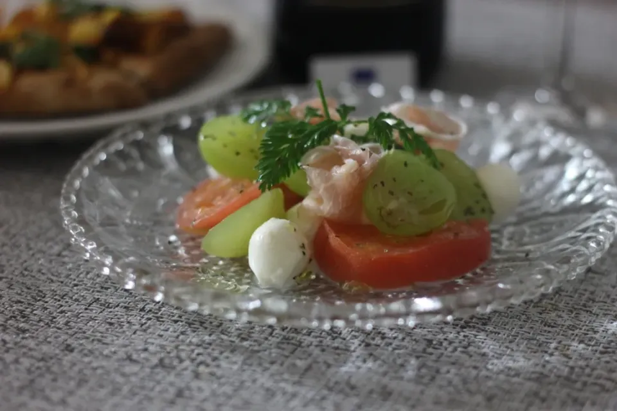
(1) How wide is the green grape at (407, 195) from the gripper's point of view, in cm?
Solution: approx. 3.0 centimetres
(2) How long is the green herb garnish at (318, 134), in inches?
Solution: approx. 2.4 inches
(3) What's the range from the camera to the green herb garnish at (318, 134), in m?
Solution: approx. 0.379 metres
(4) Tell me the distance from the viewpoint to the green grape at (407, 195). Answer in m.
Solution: approx. 0.369 metres
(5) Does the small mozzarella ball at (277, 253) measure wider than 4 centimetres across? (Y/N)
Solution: N
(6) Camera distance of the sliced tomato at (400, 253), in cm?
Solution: approx. 36.2 centimetres
